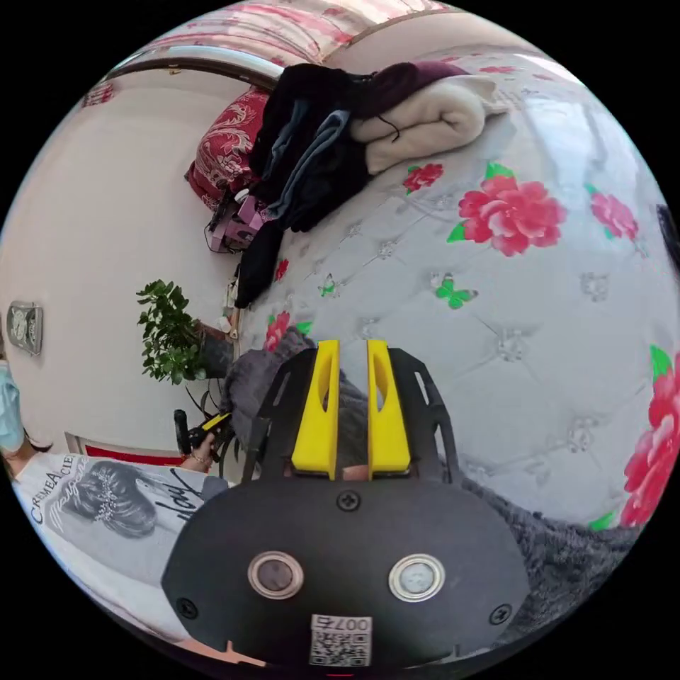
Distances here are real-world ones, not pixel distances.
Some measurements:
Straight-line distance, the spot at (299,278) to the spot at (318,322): 0.19 meters.
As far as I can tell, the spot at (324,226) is 0.52 meters from the camera.
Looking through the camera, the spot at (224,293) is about 1.24 meters away.
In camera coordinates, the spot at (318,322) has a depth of 0.44 meters.
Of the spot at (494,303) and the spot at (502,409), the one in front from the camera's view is the spot at (502,409).
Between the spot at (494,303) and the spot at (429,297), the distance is 0.09 meters.
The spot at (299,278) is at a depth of 0.55 meters.
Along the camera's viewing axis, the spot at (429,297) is 0.25 meters out.
